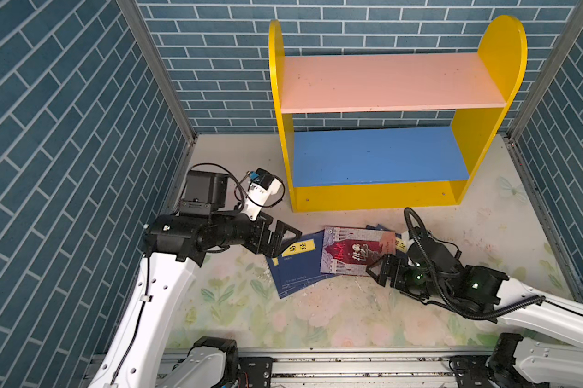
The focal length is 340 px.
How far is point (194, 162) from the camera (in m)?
1.187
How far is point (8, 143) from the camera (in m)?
0.585
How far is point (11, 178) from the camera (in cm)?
59.1
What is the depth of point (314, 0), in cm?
91.0
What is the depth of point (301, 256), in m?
0.923
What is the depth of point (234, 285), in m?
0.892
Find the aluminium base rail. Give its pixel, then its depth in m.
(302, 381), 0.745 m
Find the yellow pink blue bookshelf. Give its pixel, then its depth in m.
(334, 168), 0.939 m
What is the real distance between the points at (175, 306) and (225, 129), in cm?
90.4
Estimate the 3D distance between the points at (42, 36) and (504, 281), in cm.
96.6
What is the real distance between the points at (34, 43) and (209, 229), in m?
0.510
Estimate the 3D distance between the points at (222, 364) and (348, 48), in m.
0.856
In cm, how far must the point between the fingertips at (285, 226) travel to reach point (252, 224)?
10.4
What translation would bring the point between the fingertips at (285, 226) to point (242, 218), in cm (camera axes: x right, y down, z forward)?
-6.1, -3.3, -9.8
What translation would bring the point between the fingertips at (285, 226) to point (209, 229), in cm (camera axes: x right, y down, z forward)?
-8.3, -3.1, -19.9
